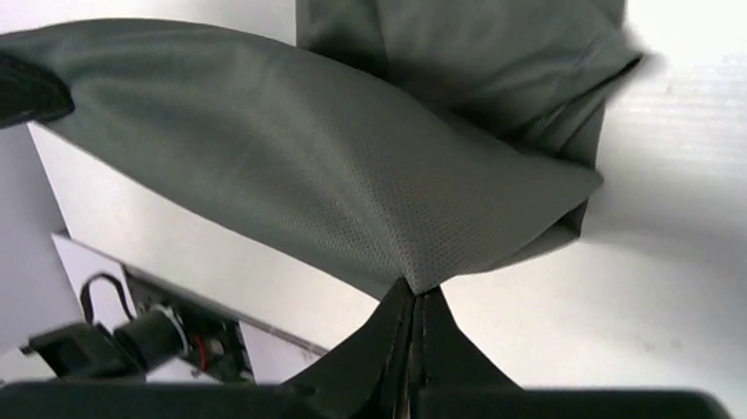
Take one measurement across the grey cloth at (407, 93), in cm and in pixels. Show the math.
Physical size ≈ 22.8 cm
Endpoints: (70, 93), (609, 93)
Size in pixels = 609 − 70 = 539 px
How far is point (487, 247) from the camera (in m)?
0.16
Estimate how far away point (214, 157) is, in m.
0.18
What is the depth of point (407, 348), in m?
0.10
